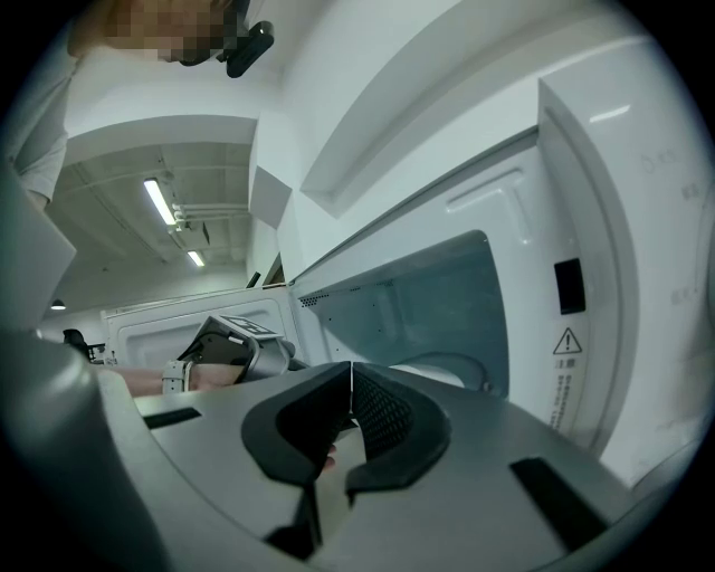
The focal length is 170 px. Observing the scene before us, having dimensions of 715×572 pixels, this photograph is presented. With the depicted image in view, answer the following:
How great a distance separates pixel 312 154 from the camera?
0.562 meters

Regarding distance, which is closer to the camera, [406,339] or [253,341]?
[253,341]

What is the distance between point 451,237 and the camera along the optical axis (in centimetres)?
8.1

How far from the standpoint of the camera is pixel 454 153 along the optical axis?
32.8 centimetres

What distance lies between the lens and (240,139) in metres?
0.816

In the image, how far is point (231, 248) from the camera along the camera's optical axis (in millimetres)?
3688

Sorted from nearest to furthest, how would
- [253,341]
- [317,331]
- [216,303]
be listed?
1. [253,341]
2. [216,303]
3. [317,331]

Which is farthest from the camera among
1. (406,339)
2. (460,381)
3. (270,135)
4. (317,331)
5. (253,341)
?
(270,135)

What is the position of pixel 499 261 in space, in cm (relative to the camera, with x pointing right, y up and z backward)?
(6.7, 0.8, -6.4)

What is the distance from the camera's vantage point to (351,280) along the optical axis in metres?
0.184

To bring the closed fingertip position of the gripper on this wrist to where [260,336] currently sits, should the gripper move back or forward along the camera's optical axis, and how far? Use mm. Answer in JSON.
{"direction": "forward", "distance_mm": 35}

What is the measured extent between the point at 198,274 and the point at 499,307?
563.2 centimetres

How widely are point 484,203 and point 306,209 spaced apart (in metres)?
0.735

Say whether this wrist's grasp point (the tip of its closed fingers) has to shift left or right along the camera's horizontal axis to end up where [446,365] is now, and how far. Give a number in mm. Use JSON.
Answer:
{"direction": "right", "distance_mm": 159}

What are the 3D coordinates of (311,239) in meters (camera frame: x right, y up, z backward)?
(-0.181, 0.164, -0.675)

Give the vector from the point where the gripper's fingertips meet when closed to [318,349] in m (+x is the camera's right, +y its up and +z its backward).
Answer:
(-0.058, -0.073, -0.181)

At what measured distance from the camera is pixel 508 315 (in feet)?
0.207

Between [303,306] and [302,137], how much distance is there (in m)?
0.792

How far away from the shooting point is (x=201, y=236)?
282.8 cm

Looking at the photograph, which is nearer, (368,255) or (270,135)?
(368,255)

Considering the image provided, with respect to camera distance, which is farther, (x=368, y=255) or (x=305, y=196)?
(x=305, y=196)

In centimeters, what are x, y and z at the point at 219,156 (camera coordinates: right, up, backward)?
(-185.5, 168.1, -162.9)

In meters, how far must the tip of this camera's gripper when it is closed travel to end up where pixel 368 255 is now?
0.079

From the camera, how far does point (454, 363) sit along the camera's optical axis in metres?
0.240

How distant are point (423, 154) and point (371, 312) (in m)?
0.455

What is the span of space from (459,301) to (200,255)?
17.119 ft
